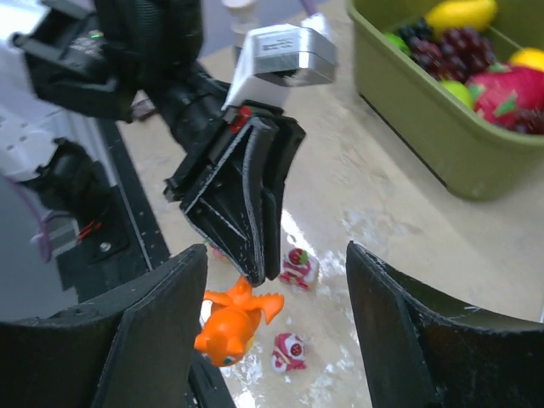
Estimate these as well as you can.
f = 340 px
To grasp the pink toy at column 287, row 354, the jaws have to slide right.
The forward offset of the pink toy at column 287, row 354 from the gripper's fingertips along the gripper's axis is 3.2 cm.
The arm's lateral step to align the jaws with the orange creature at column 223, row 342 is 3.5 cm left.
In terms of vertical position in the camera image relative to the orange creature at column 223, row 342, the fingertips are further up.
